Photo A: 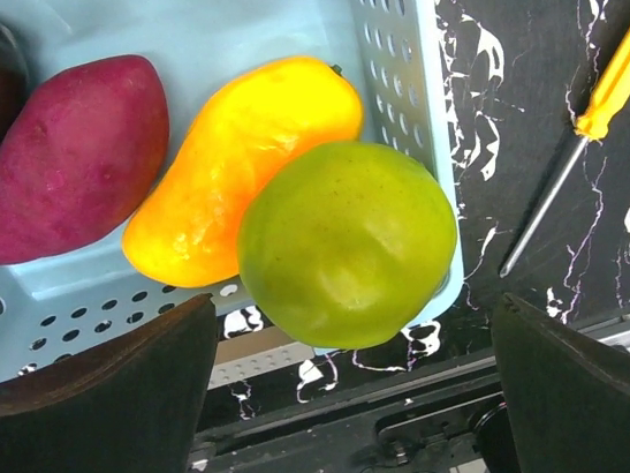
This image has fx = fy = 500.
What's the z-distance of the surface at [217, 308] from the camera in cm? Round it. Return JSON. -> {"result_cm": 22}
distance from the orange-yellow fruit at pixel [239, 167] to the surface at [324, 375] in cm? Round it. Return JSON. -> {"result_cm": 18}
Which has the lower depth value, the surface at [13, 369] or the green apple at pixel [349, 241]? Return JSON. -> {"result": "green apple at pixel [349, 241]"}
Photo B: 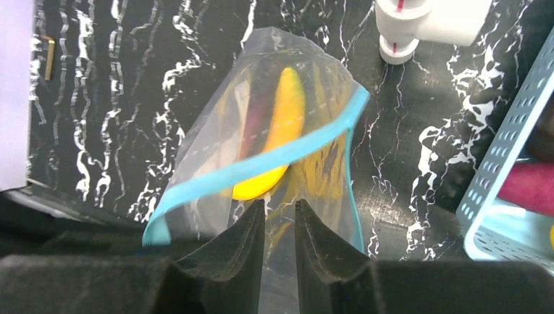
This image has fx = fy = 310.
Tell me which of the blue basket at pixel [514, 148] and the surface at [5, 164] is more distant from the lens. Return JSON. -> {"result": "surface at [5, 164]"}
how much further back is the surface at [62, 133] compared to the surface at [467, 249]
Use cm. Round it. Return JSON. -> {"result_cm": 24}
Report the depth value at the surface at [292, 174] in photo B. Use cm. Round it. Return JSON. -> {"result_cm": 36}
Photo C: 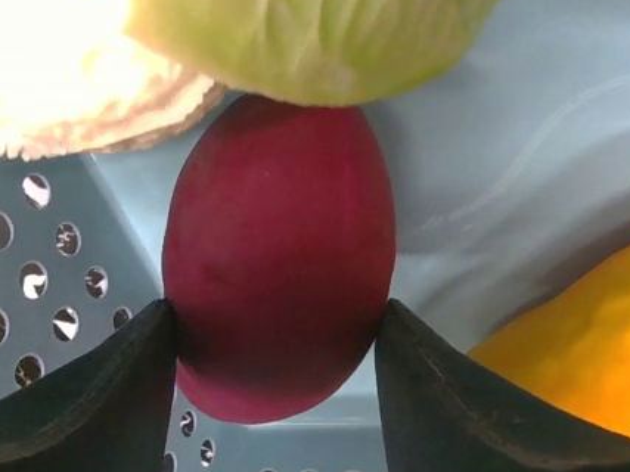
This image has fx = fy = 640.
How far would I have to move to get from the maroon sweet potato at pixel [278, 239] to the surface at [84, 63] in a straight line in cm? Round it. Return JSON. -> {"result_cm": 6}
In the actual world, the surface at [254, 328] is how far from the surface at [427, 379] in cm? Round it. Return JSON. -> {"result_cm": 4}
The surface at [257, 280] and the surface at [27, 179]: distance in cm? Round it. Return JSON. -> {"result_cm": 7}
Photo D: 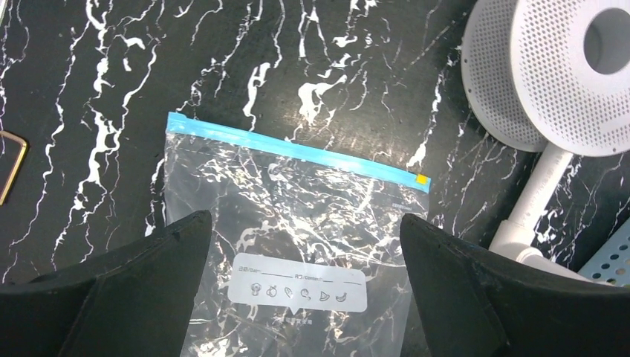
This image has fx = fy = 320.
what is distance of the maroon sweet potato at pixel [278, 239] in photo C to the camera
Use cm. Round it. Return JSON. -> {"result_cm": 11}
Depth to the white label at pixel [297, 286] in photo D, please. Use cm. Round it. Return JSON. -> {"result_cm": 33}
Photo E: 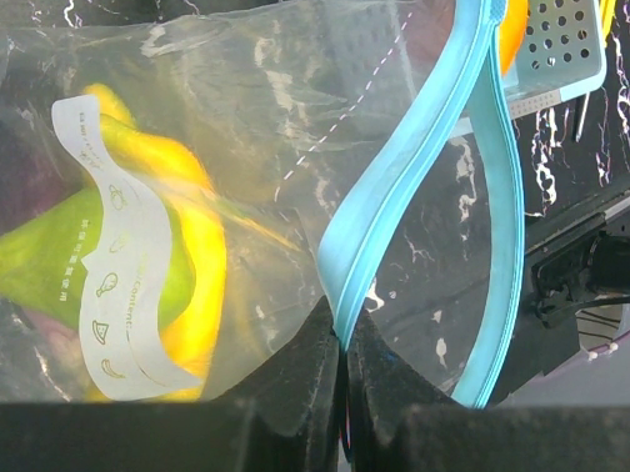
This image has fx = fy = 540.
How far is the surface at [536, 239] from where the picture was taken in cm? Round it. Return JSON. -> {"result_cm": 52}
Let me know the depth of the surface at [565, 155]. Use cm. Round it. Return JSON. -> {"result_cm": 54}
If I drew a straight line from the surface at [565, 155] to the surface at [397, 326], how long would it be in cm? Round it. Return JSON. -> {"result_cm": 26}
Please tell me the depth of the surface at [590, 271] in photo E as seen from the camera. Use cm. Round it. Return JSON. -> {"result_cm": 53}
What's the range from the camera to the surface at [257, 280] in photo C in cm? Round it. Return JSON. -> {"result_cm": 12}
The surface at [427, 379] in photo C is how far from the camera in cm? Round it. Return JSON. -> {"result_cm": 10}
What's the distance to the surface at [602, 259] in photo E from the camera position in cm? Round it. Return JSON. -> {"result_cm": 52}
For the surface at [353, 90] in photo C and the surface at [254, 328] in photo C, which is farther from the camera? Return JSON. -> {"result": "surface at [254, 328] in photo C"}
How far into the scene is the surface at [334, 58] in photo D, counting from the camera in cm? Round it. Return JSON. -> {"result_cm": 30}
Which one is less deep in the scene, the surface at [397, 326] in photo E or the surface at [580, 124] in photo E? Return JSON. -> {"result": "surface at [397, 326] in photo E"}
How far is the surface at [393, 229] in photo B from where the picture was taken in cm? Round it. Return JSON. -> {"result_cm": 34}
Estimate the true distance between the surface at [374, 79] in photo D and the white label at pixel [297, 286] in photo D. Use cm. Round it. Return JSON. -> {"result_cm": 22}
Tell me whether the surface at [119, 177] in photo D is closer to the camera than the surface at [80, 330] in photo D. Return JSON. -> {"result": false}
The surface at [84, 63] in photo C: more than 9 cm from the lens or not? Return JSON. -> {"result": false}
